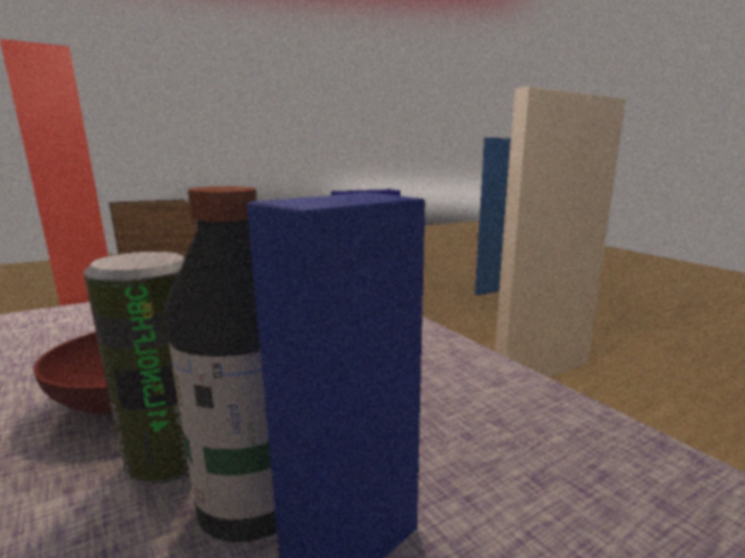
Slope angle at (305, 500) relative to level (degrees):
90°
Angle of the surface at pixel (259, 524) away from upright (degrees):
0°
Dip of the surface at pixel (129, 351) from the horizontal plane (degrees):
90°
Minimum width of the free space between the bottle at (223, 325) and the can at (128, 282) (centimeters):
1.7 centimeters
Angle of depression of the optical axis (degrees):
15°
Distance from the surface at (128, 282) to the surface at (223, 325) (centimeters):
7.6 centimeters
